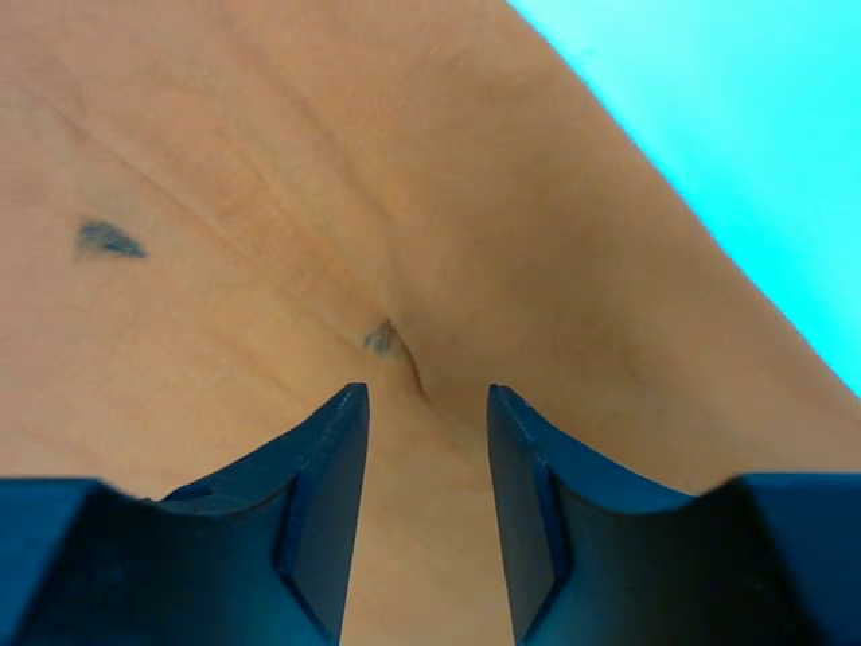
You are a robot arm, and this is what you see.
Query: How far forward, along the gripper's axis, is the cloth at (337, 202) from the tips of the jaws? (Unit: m)
Result: Around 0.050 m.
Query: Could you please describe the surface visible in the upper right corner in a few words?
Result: A plain, bright cyan surface
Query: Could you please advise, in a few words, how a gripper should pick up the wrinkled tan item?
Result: Gently pinch a raised fold
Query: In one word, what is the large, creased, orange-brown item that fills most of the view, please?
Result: Cloth
Query: Left or right of the gripper: the cloth at (337, 202)?
Result: Left.
